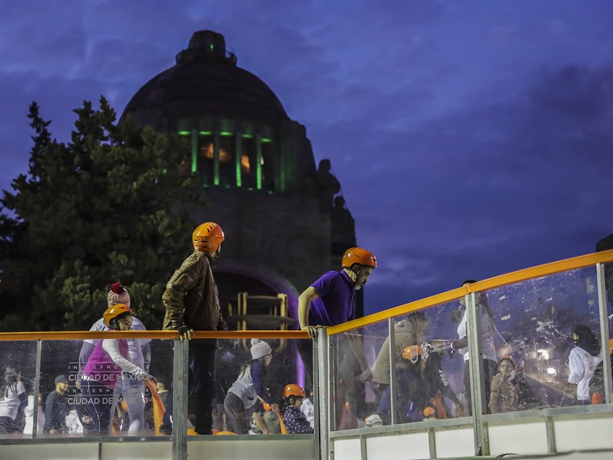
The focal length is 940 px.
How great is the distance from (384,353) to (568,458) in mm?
2288

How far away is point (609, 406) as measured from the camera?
6.20m

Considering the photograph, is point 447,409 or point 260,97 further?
point 260,97

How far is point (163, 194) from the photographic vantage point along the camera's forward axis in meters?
27.8

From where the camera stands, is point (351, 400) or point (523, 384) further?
point (351, 400)

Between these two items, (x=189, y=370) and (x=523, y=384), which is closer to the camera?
(x=523, y=384)

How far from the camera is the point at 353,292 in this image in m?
9.87

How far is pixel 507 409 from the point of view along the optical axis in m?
6.97

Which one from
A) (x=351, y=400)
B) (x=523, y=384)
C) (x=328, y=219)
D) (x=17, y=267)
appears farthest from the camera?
(x=328, y=219)

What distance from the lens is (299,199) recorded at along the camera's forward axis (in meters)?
41.7

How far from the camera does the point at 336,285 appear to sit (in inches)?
380

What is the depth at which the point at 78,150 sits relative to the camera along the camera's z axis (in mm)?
27957

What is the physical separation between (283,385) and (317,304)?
2.93 ft

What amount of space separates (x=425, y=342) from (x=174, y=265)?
19512 mm

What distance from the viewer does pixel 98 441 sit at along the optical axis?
368 inches

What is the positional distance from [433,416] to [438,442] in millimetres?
215

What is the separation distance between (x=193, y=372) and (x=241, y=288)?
113 feet

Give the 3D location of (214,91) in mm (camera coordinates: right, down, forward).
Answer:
(-4232, -6339, 43282)

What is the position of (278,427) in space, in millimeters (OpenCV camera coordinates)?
(-279, 1960, 9369)

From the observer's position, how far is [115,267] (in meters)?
26.2

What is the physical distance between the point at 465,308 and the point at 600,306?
4.25 ft

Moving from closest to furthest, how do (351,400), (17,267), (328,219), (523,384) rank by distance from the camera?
(523,384)
(351,400)
(17,267)
(328,219)

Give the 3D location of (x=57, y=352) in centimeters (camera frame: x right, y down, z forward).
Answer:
(-249, 122, 946)
